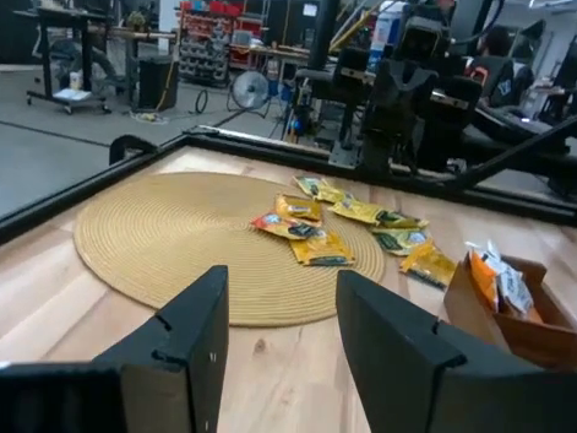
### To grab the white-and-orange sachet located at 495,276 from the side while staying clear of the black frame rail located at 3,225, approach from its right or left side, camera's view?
right

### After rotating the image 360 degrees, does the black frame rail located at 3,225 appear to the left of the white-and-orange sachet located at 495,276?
yes

